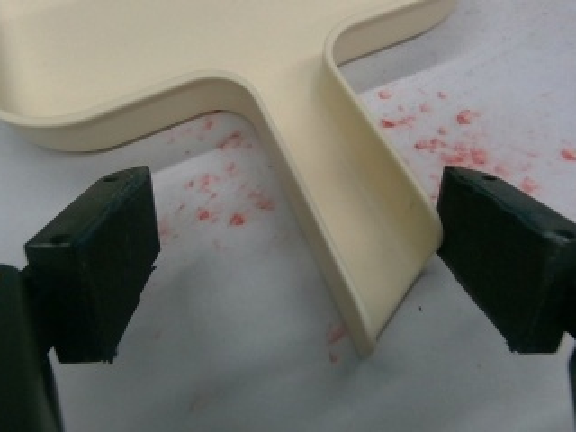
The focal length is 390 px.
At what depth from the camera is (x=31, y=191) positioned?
118mm

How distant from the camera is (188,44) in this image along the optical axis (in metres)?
0.139

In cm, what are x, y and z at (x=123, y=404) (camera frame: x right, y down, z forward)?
(-4.1, 4.7, 9.5)

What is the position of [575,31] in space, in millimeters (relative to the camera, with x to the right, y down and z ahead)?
(101, -65, 140)

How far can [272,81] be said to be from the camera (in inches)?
5.20

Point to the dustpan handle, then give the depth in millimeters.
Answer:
(362, 243), 110 millimeters

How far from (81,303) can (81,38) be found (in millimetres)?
116

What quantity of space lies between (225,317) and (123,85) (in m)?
0.087

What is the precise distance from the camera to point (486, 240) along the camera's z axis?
0.080 metres

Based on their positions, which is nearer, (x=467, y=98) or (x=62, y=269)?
(x=62, y=269)

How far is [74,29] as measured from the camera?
141 millimetres

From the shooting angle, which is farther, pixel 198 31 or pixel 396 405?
pixel 198 31

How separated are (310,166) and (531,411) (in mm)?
84

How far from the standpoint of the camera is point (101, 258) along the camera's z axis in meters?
0.069

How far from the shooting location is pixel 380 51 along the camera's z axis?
13.7cm

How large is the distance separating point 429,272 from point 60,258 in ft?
0.289

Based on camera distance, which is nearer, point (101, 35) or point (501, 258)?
point (501, 258)

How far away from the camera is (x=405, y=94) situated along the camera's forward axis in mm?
130
